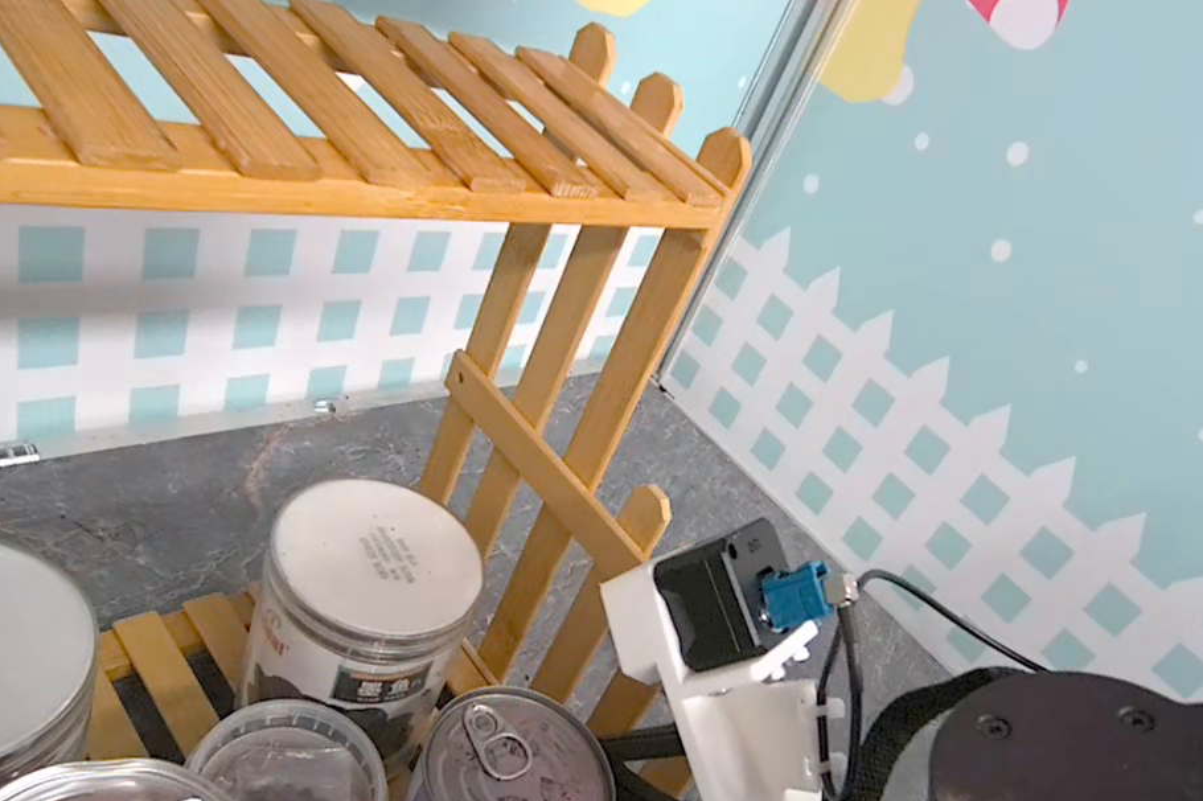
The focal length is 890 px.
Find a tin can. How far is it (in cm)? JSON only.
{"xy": [514, 784], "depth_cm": 32.5}
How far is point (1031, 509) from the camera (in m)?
0.701
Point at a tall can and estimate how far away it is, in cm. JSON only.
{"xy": [373, 569], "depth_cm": 34.6}
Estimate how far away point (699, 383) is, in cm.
89.5
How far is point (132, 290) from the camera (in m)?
0.495
